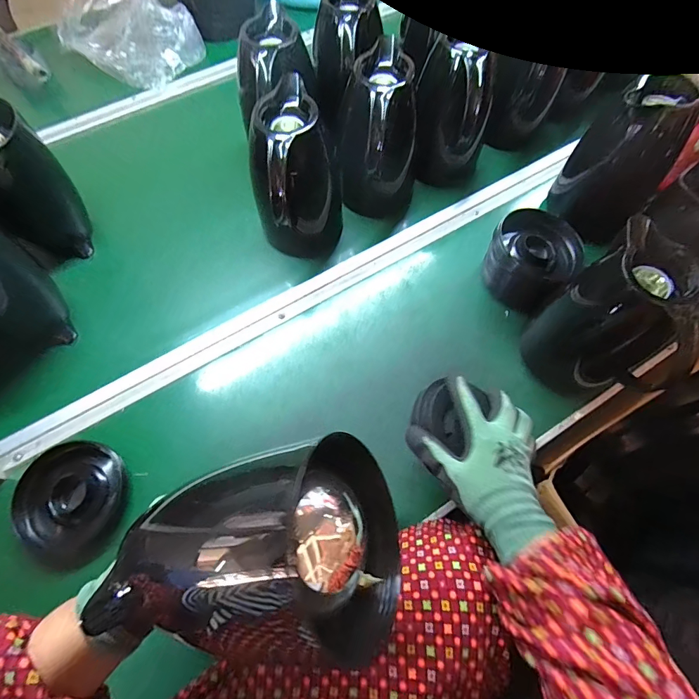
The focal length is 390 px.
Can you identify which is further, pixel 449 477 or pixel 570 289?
pixel 570 289

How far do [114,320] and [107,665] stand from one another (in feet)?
1.435

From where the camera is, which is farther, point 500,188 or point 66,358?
point 500,188

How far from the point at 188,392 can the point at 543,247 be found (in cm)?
53.1

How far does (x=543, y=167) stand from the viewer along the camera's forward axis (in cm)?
66.5

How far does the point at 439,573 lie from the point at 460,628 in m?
0.042

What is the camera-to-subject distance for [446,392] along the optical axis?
442 mm

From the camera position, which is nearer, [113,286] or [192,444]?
[192,444]

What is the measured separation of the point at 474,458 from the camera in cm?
38.1

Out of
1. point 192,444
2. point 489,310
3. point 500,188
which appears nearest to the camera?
point 192,444

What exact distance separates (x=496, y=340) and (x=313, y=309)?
0.889ft

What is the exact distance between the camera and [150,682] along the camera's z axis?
1.543 feet

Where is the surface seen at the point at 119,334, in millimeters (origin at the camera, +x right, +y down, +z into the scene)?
(-340, -22, 582)

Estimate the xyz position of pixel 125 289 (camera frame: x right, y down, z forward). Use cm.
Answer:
(-34.5, -9.3, 60.5)

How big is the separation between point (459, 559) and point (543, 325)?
0.309 m

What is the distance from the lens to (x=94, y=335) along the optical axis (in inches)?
22.82

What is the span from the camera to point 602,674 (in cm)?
24.8

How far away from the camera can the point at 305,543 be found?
10.01 inches

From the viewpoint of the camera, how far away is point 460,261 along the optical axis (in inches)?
24.39

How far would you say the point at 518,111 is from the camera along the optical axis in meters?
0.671

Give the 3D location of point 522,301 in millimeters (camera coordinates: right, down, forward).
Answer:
(249, -69, 567)

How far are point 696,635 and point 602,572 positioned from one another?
0.351 m

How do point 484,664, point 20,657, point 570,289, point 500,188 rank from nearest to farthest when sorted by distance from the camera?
point 20,657 → point 484,664 → point 570,289 → point 500,188
